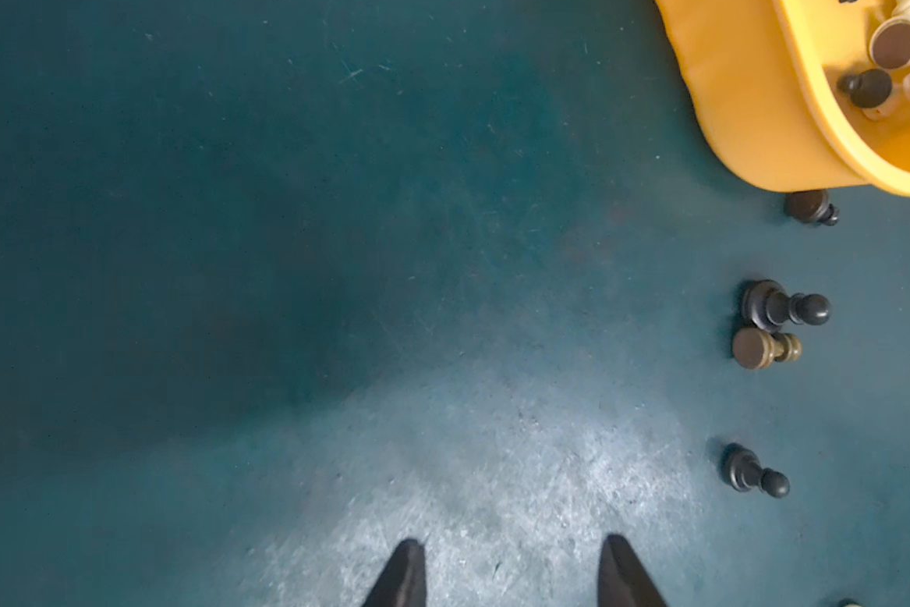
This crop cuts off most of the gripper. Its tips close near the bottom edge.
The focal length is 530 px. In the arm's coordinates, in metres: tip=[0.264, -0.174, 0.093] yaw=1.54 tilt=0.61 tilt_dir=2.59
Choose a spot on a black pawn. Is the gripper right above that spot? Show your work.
Black pawn: pixel (747, 475)
Spot straight below the gripper: (428, 460)
Gap right in the image ~ 0.122 m
Gap up in the image ~ -0.014 m
Image right, in the arm's axes = (cos(yaw), sin(yaw)) = (cos(1.54), sin(1.54)) = (0.031, 1.000)
Image up, in the arm's axes = (-sin(yaw), cos(yaw)) = (-1.000, 0.031)
Move = gap right * image right + gap up * image up = 0.122 * (0.031, 1.000) + (-0.014) * (-1.000, 0.031) = (0.018, 0.122) m
Goal = tip + move = (0.264, -0.174) + (0.018, 0.122) = (0.282, -0.052) m
Distance to move = sqrt(0.018**2 + 0.122**2) = 0.123 m
Lined up (within 0.02 m)? 0.123 >= 0.02, so no
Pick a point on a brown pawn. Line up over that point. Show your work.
Brown pawn: pixel (763, 348)
Spot straight below the gripper: (428, 460)
Gap right in the image ~ 0.125 m
Gap up in the image ~ 0.032 m
Image right, in the arm's axes = (cos(yaw), sin(yaw)) = (cos(1.54), sin(1.54)) = (0.031, 1.000)
Image up, in the arm's axes = (-sin(yaw), cos(yaw)) = (-1.000, 0.031)
Move = gap right * image right + gap up * image up = 0.125 * (0.031, 1.000) + 0.032 * (-1.000, 0.031) = (-0.028, 0.126) m
Goal = tip + move = (0.264, -0.174) + (-0.028, 0.126) = (0.236, -0.048) m
Distance to move = sqrt((-0.028)**2 + 0.126**2) = 0.129 m
Lined up to begin with (within 0.02 m)? 0.129 >= 0.02, so no
